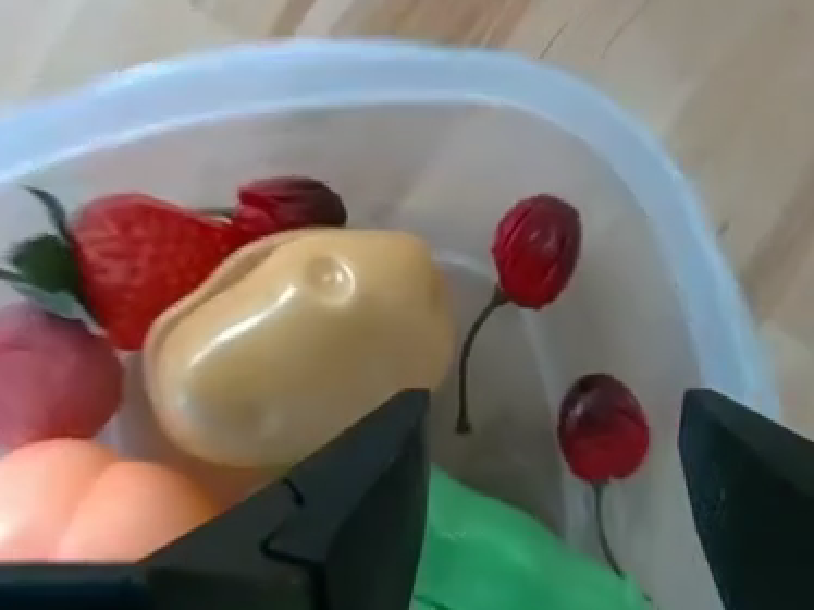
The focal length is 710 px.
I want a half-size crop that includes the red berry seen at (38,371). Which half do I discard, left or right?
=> right
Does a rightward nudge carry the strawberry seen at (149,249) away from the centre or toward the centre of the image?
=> toward the centre
